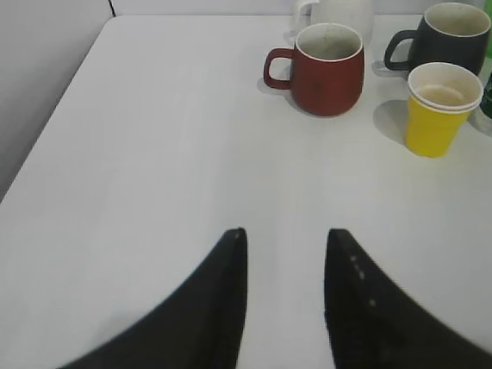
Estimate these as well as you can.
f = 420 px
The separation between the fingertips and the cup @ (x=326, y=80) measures 0.370 metres.
